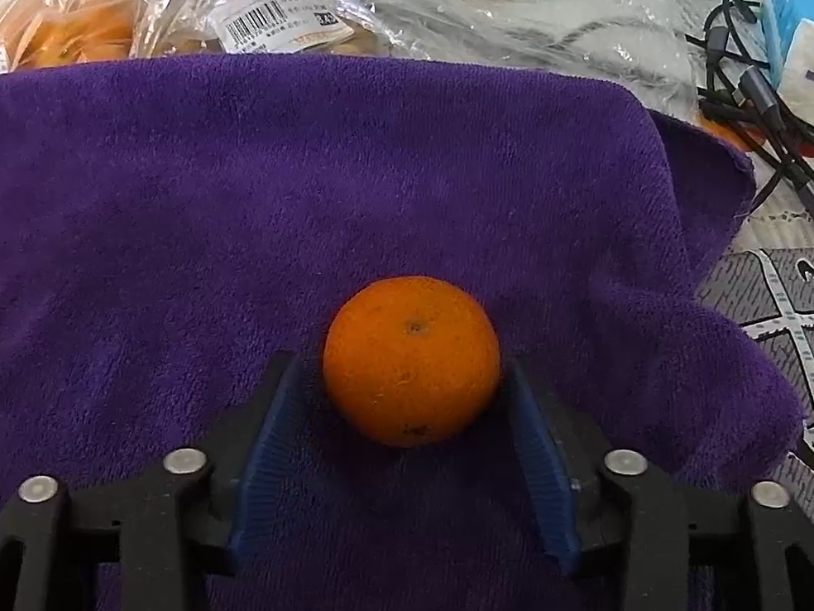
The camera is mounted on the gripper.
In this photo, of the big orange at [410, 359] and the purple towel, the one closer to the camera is the big orange.
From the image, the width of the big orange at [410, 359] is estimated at 1.5 inches.
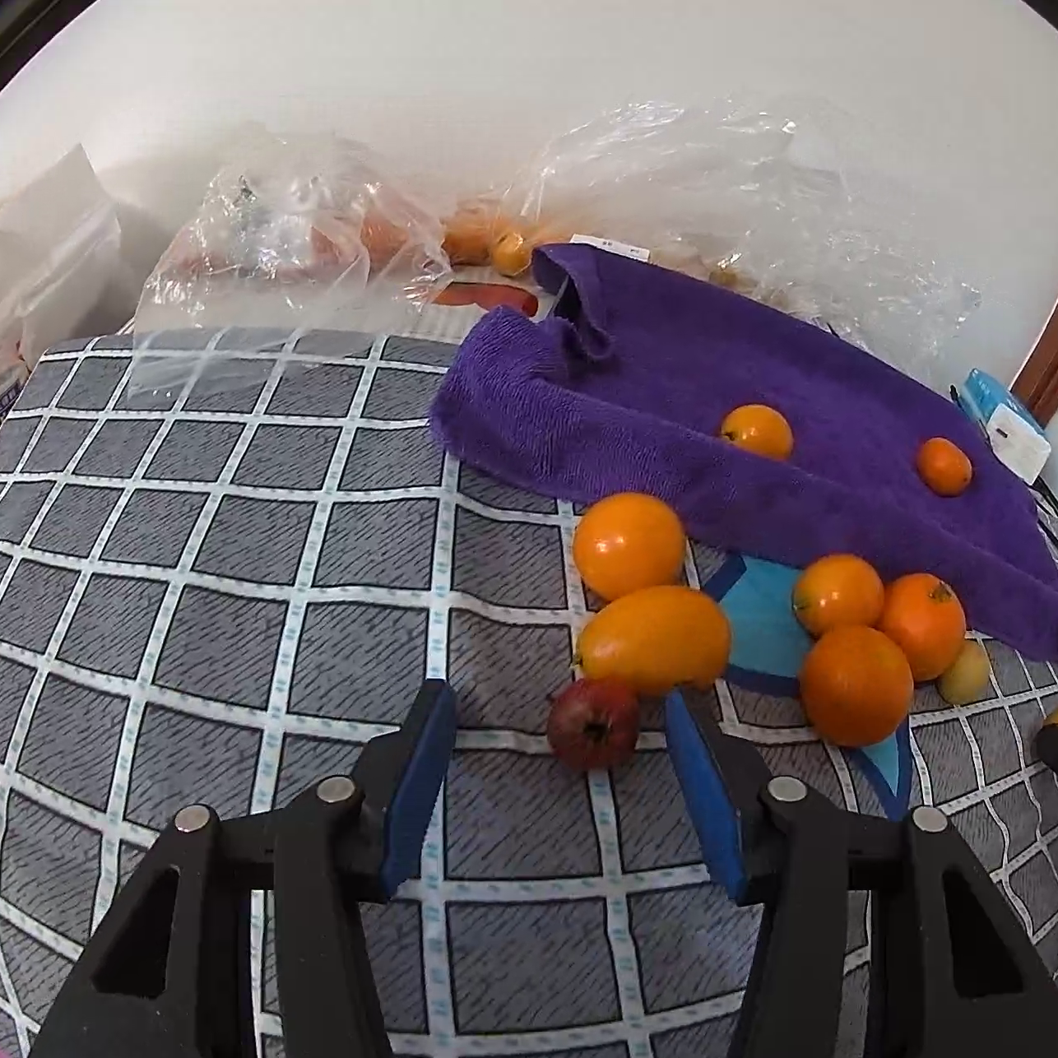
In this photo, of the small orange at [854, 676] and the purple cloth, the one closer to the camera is the small orange.
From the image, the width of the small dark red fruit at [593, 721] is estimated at 0.8 inches.
